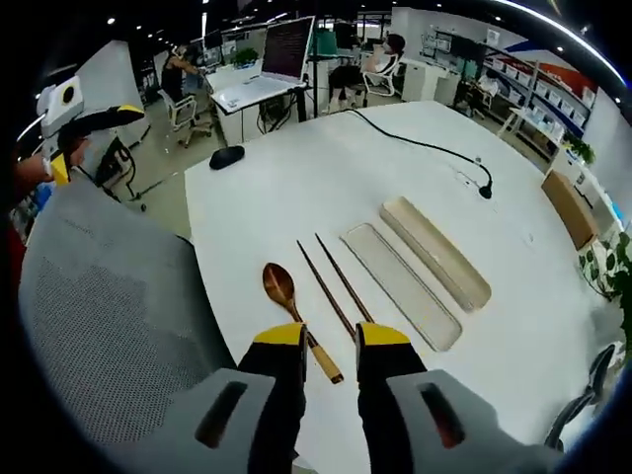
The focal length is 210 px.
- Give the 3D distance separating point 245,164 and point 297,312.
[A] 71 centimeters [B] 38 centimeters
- [B] 38 centimeters
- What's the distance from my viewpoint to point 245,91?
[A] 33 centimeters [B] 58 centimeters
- [B] 58 centimeters
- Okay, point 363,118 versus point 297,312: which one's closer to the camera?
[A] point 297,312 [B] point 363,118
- [A] point 297,312
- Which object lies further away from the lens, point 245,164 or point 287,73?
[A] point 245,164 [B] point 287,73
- [B] point 287,73
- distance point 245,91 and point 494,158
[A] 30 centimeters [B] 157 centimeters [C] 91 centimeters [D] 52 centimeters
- [C] 91 centimeters
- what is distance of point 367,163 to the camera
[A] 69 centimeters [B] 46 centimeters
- [B] 46 centimeters
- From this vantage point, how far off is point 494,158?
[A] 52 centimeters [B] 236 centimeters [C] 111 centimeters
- [A] 52 centimeters
